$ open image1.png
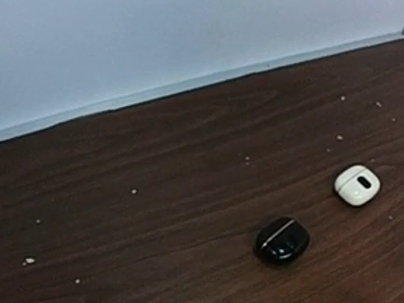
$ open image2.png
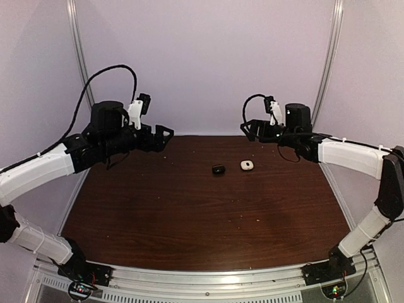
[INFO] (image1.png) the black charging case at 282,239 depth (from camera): 45 cm.
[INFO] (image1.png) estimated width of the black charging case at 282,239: 6 cm.
